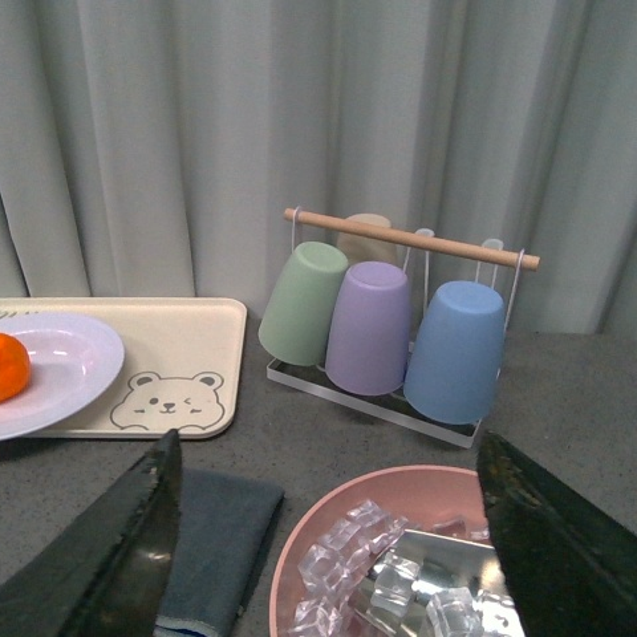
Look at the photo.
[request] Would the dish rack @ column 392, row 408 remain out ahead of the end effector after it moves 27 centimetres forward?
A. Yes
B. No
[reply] A
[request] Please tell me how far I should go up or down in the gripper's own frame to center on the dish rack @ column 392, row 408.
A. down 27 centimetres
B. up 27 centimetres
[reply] A
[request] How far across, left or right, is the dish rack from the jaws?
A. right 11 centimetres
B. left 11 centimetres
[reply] A
